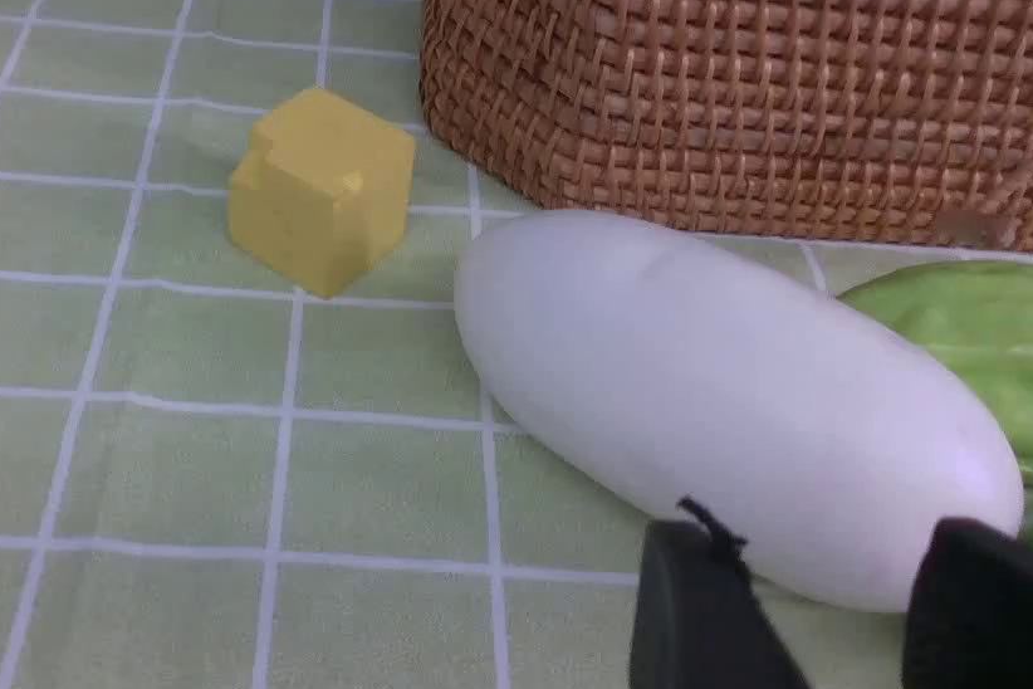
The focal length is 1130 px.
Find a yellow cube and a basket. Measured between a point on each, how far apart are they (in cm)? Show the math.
Yellow cube: at (319, 185), depth ≈ 26.6 cm
Basket: at (817, 44), depth ≈ 27.6 cm
Difference in the image plane ≈ 12.5 cm
Depth difference = 27.6 - 26.6 = 1.0 cm
Straight-line distance = √(difference in the image plane² + depth difference²) = √(12.5² + 1.0²) = 12.5 cm
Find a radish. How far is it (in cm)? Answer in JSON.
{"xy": [705, 380], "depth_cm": 21.5}
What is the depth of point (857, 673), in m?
0.23
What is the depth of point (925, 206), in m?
0.31
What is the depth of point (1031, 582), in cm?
9.9
